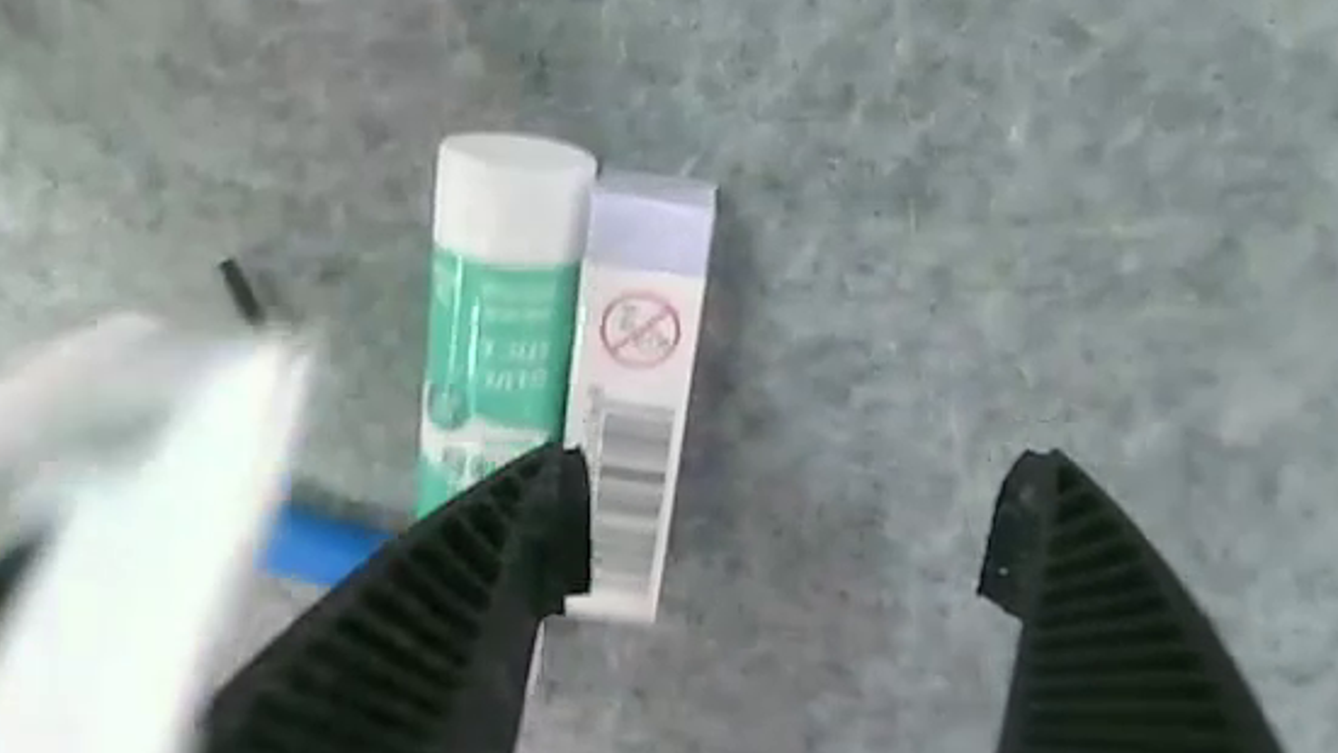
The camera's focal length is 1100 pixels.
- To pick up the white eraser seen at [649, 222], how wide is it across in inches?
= 0.6
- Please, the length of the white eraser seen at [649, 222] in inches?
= 2.4
